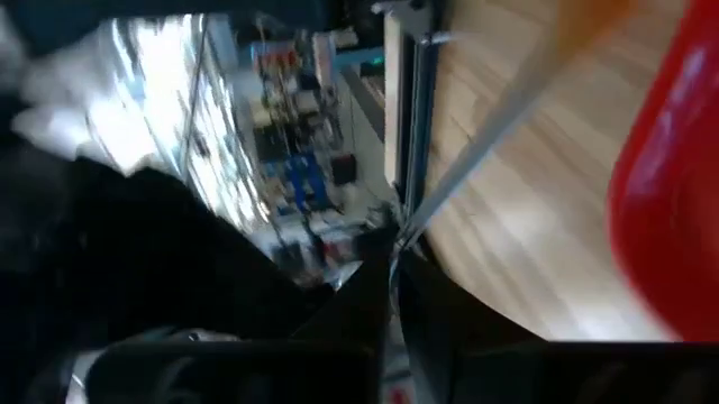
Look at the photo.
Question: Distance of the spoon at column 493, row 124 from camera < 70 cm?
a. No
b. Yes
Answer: b

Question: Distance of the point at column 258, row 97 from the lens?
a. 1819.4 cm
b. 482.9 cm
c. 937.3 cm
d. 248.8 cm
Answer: b

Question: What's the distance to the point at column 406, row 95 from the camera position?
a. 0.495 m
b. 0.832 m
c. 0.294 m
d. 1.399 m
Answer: a

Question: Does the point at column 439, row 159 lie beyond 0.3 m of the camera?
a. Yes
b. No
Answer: a

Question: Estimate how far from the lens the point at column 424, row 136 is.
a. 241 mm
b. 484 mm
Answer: b

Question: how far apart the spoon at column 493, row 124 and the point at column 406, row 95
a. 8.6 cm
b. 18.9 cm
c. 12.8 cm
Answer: b

